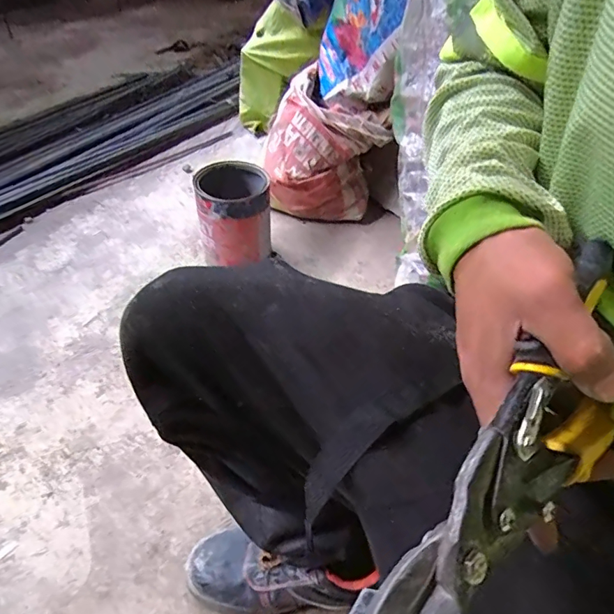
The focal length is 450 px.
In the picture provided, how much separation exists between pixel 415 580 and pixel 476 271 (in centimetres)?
14.9

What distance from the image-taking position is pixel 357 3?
98.0 cm

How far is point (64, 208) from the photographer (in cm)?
117.6

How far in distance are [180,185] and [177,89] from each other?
25.57 inches

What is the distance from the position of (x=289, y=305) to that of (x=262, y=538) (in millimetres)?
255

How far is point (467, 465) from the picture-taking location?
0.585ft

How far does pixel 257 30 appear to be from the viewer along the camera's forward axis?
137.9 cm

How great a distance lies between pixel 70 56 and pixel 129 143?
0.809 m

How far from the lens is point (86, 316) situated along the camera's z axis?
0.927 m

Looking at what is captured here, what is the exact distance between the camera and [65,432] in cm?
74.2

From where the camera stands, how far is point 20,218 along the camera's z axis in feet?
3.711

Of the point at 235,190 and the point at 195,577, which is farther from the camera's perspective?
the point at 235,190

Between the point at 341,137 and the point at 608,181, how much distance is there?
2.885ft

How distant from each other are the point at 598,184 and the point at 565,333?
0.104m

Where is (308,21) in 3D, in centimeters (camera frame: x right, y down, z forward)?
(0.3, -74.3, 116.4)

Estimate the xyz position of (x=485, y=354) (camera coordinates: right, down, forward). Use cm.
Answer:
(9.1, 2.4, 22.8)

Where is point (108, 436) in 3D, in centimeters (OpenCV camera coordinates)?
(-33.0, 21.5, 74.4)

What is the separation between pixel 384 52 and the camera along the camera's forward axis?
0.967m

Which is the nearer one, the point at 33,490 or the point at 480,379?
the point at 480,379

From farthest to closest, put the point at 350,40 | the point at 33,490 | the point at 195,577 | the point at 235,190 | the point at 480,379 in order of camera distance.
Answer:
the point at 350,40 > the point at 235,190 > the point at 33,490 > the point at 195,577 > the point at 480,379

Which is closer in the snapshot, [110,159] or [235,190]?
[235,190]

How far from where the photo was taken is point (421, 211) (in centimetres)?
93.0

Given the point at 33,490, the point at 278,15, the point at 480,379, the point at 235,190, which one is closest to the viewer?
the point at 480,379
